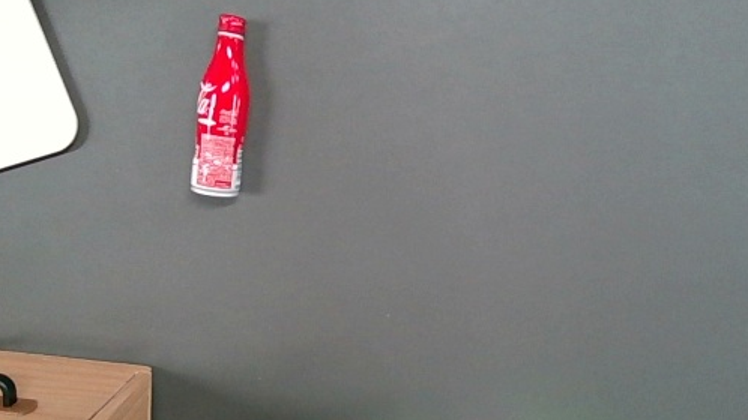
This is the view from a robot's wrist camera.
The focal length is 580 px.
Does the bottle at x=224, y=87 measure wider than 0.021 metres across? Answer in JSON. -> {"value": true}
